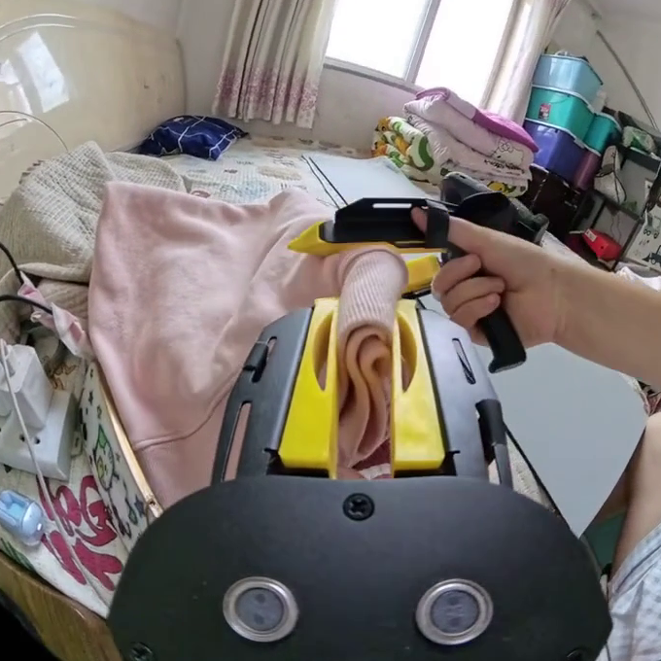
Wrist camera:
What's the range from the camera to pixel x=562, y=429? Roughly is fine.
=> Around 0.4 m
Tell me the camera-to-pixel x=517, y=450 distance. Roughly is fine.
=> Around 0.4 m
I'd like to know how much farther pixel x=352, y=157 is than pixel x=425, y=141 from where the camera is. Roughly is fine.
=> Around 0.4 m
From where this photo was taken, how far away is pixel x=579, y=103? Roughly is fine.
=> Around 1.3 m
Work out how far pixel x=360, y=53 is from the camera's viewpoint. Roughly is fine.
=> Around 1.8 m
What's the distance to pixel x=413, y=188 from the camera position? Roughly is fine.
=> Around 1.6 m
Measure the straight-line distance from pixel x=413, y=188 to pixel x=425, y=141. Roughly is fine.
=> Around 0.4 m
